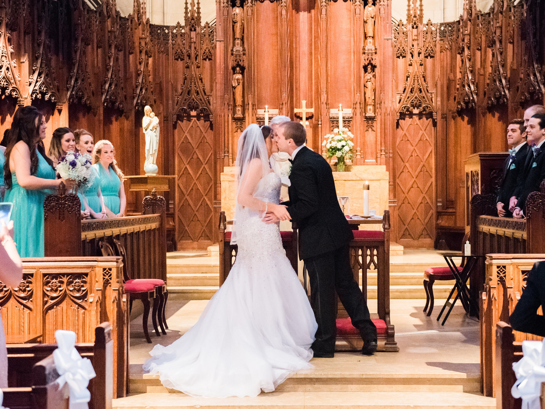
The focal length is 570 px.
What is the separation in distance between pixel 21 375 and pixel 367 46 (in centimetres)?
841

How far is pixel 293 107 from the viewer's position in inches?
398

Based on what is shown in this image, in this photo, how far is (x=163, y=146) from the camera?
35.5 feet

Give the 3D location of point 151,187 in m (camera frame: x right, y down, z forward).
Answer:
(-1.99, -0.28, 9.38)

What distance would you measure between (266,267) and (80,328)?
139 cm

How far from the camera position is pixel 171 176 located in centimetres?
923

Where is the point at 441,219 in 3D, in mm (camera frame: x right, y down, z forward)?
(3142, 283, 10594)

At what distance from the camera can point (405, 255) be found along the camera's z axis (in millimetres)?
9192

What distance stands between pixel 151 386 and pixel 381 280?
2.06m

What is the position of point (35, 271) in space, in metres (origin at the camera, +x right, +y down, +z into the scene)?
(-1.64, 0.46, 3.97)

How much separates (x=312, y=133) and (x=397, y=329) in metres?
5.20

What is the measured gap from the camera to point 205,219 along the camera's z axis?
35.4ft

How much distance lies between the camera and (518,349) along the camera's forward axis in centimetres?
271

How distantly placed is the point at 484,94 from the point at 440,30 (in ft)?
5.09

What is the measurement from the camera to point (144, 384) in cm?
404

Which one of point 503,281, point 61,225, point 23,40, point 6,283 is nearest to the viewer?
point 6,283

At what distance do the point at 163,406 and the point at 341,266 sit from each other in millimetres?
1676

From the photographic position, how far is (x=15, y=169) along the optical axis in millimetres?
4695

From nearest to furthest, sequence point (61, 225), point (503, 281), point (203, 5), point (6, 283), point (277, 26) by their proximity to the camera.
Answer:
point (6, 283) < point (503, 281) < point (61, 225) < point (277, 26) < point (203, 5)

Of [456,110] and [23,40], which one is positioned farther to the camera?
[456,110]

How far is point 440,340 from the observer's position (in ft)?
16.7

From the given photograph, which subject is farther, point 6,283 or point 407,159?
point 407,159

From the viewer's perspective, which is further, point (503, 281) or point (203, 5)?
point (203, 5)
